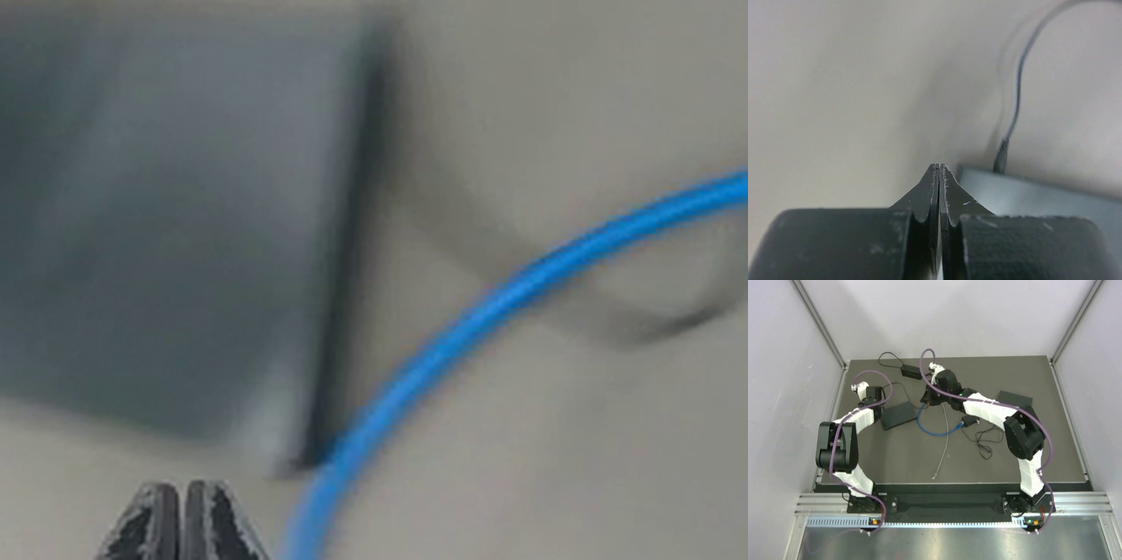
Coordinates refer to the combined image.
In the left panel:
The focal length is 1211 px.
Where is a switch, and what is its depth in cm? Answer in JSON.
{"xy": [91, 229], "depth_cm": 29.0}
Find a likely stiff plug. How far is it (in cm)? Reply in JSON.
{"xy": [386, 416], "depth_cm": 27.4}
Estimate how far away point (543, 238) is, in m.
0.260
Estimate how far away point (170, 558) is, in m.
0.114
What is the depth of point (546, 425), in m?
0.257
